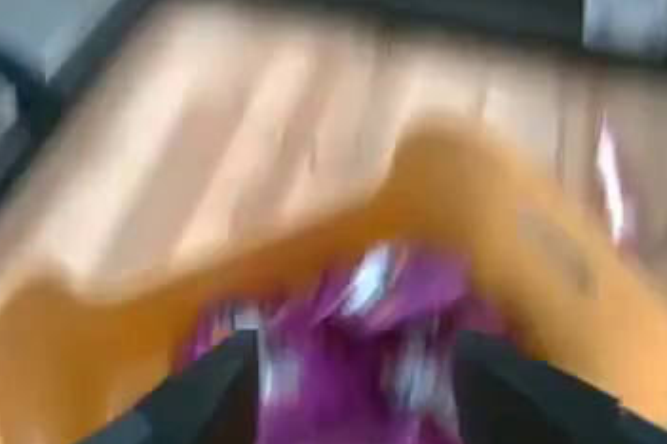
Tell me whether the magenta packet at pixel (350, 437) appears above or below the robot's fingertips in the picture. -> below
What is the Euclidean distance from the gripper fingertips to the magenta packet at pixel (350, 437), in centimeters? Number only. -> 11.1
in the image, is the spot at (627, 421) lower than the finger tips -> yes
